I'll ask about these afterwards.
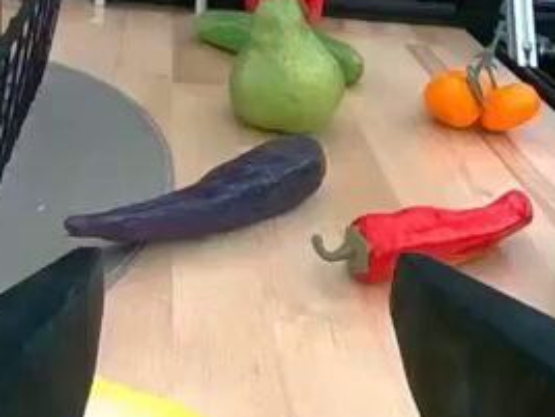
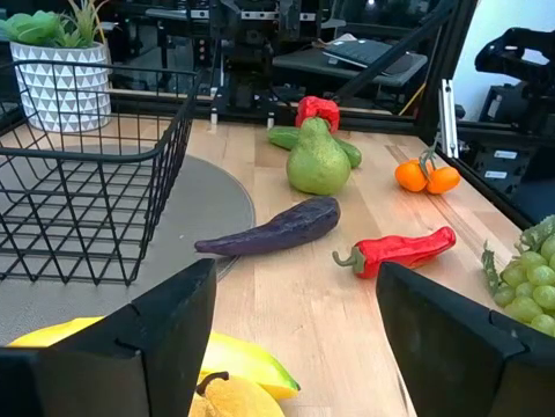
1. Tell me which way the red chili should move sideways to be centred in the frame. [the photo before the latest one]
left
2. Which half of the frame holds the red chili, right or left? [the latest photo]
right
